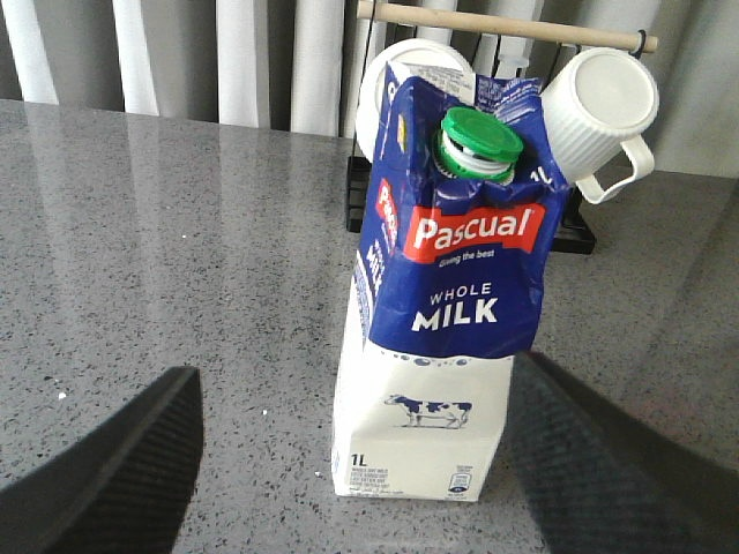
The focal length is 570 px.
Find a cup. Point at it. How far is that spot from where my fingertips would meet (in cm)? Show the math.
Where the fingertips would meet: at (367, 415), depth ~ 11.6 cm
Cup: at (602, 100), depth ~ 41.9 cm
Ahead = object depth - fingertip depth = 41.9 - 11.6 = 30.3 cm
Right of the fingertips ~ 17.1 cm
Down from the fingertips ~ -14.5 cm
Straight-line distance = sqrt(ahead**2 + right**2 + down**2) = sqrt(30.3**2 + 17.1**2 + (-14.5)**2) = 37.7 cm
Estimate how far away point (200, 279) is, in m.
0.421
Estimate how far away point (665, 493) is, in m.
0.066
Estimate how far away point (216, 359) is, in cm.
35.8
